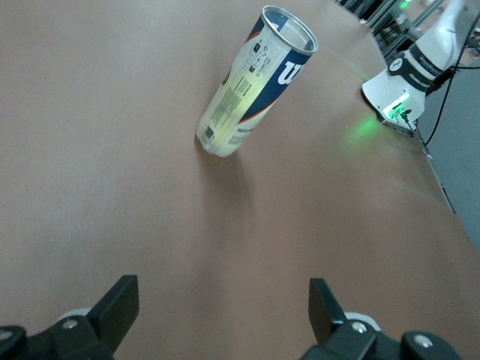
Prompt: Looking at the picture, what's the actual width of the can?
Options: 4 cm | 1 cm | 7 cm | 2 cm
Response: 7 cm

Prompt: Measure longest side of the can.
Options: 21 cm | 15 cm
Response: 21 cm

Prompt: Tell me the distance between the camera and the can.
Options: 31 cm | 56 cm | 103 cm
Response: 31 cm

